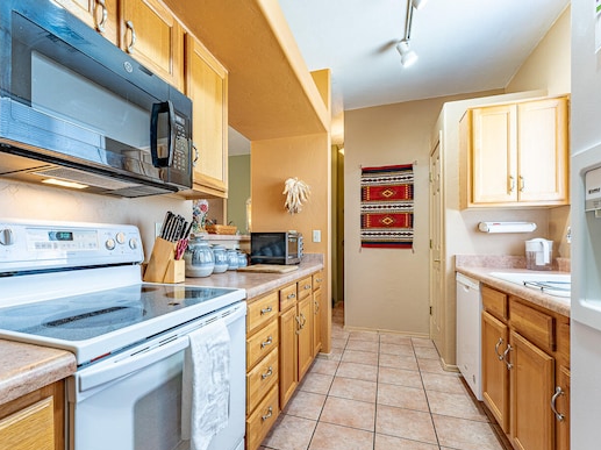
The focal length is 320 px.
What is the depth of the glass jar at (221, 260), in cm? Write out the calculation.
Edges: (219, 244), (221, 273)
Physical span ≈ 17.9 cm
Apparent span = √((221 - 219)² + (273 - 244)²) = 29 px
Distance = focal length × physical span / apparent span = 320 × 17.9 / 29 = 197.5 cm
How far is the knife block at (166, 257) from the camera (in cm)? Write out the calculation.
Edges: (161, 237), (161, 283)
Physical span ≈ 21.8 cm
Apparent span = 283 - 237 = 46 px
Distance = focal length × physical span / apparent span = 320 × 21.8 / 46 = 151.7 cm
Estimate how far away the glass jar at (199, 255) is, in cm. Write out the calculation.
Edges: (199, 237), (199, 277)
Physical span ≈ 21.6 cm
Apparent span = 277 - 237 = 40 px
Distance = focal length × physical span / apparent span = 320 × 21.6 / 40 = 172.8 cm
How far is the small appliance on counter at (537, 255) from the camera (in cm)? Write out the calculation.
Edges: (539, 237), (539, 269)
Physical span ≈ 23.1 cm
Apparent span = 269 - 237 = 32 px
Distance = focal length × physical span / apparent span = 320 × 23.1 / 32 = 231.0 cm
